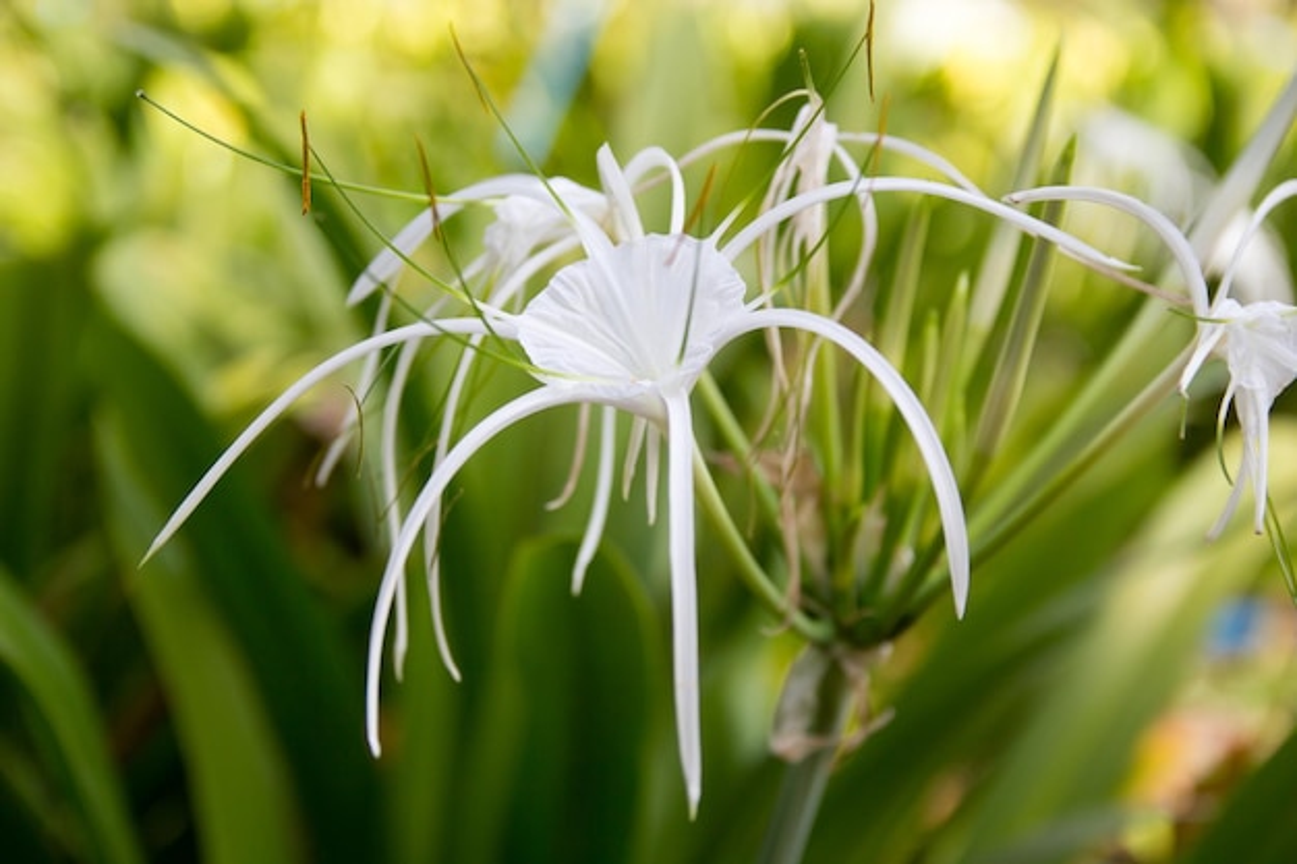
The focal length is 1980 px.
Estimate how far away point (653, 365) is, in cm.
36.4
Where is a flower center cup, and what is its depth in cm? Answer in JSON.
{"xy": [632, 320], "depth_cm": 36.5}
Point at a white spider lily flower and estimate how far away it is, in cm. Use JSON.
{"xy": [635, 371], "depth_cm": 36.6}
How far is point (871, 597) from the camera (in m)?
0.475
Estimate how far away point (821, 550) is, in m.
0.484
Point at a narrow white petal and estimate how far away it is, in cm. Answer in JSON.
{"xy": [684, 593], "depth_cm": 33.8}
